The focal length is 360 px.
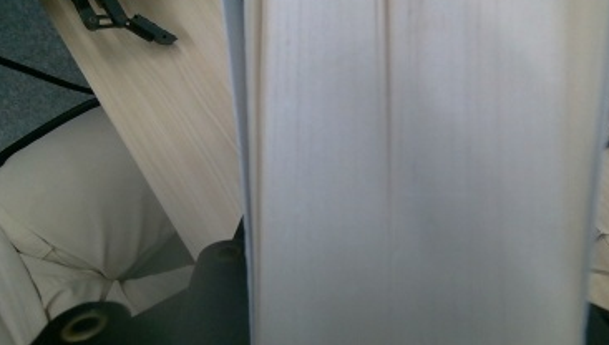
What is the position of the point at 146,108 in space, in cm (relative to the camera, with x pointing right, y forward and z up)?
(-15.0, 35.0, 6.1)

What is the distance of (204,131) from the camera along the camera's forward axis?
0.340 metres

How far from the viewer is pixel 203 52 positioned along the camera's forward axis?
13.93 inches

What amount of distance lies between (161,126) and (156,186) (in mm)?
57

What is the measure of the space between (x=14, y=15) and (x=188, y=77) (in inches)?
50.27

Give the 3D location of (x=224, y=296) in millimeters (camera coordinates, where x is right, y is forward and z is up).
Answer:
(-15, 68, -23)

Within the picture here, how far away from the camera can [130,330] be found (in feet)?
0.205

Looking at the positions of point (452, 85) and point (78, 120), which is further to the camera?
point (78, 120)

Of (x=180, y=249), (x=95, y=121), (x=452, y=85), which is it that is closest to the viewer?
(x=452, y=85)

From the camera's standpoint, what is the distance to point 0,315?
1.191 feet

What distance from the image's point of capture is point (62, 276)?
1.328ft

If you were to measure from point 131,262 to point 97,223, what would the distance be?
7.9 centimetres

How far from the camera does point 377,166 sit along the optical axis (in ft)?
0.198

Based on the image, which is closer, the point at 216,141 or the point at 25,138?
the point at 216,141

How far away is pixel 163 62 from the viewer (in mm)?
356

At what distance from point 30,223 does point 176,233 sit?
0.546 ft

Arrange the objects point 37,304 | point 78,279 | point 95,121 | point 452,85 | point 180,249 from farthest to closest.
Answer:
point 180,249
point 95,121
point 78,279
point 37,304
point 452,85

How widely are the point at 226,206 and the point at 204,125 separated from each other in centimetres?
8.0

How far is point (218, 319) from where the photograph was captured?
0.062 m

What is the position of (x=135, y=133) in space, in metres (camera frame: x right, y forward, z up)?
(-0.160, 0.347, 0.037)

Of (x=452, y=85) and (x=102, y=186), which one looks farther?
(x=102, y=186)

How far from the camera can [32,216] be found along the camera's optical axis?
404 millimetres

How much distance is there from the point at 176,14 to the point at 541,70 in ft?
1.234
